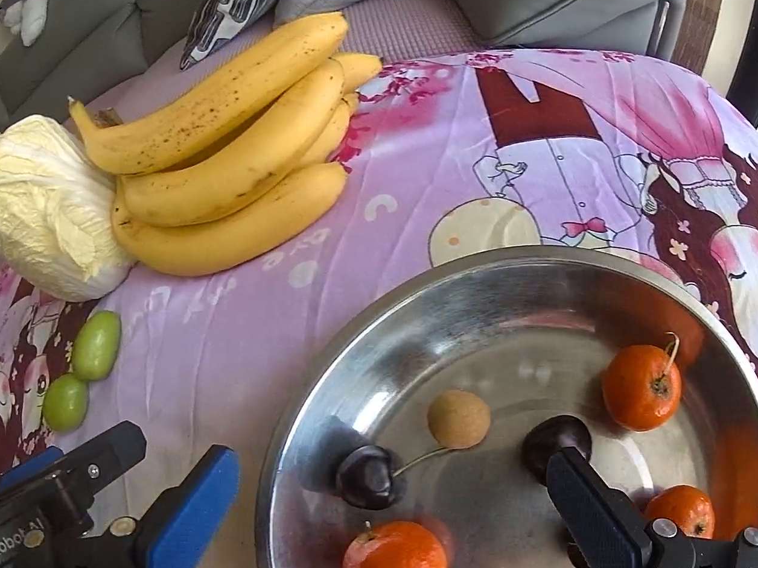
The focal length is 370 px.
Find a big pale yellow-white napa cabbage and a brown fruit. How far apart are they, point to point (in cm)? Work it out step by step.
Big pale yellow-white napa cabbage: pixel (79, 258), depth ≈ 16.3 cm
Brown fruit: pixel (458, 416), depth ≈ 14.4 cm
Difference in the image plane ≈ 23.0 cm
Depth difference = 16.3 - 14.4 = 1.9 cm
Distance = sqrt(difference in the image plane^2 + depth difference^2) = sqrt(23.0^2 + 1.9^2) = 23.1 cm
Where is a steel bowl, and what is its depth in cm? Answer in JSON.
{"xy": [525, 326], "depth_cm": 16.7}
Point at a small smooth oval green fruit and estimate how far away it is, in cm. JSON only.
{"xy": [99, 337], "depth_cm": 21.1}
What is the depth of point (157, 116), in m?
0.16
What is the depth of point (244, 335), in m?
0.20
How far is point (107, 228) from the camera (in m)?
0.20
